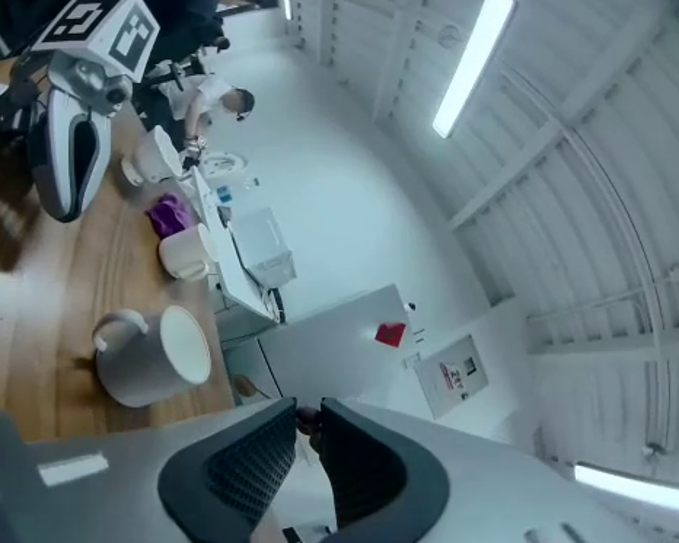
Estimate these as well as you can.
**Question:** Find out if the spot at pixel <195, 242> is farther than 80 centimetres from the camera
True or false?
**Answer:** False

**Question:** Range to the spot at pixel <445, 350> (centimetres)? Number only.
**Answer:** 149.6

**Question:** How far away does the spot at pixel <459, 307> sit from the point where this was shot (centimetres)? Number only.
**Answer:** 180.1

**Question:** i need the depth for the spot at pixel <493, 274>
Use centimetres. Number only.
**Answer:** 200.0

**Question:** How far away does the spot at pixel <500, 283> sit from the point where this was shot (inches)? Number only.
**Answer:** 76.3

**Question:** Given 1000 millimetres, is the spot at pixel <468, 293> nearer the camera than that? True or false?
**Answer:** False

